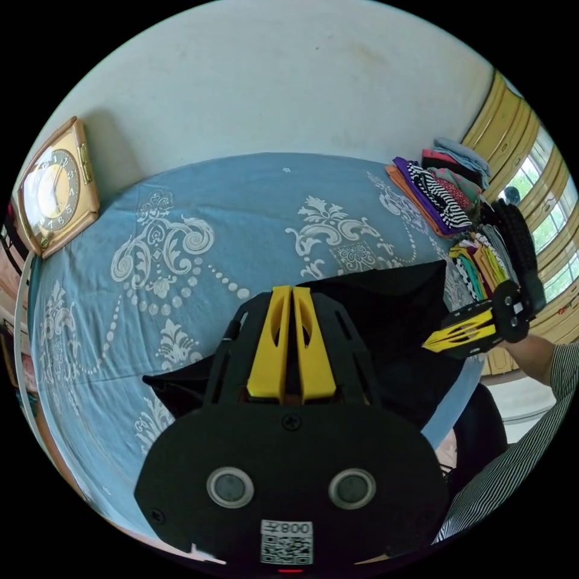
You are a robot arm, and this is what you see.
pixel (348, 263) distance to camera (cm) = 45.9
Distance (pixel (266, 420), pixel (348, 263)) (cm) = 46.4
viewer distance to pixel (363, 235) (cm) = 52.0
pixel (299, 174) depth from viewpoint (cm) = 58.9
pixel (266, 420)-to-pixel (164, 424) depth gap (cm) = 17.7
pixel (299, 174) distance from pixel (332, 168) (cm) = 21.9
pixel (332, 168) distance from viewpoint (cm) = 67.1
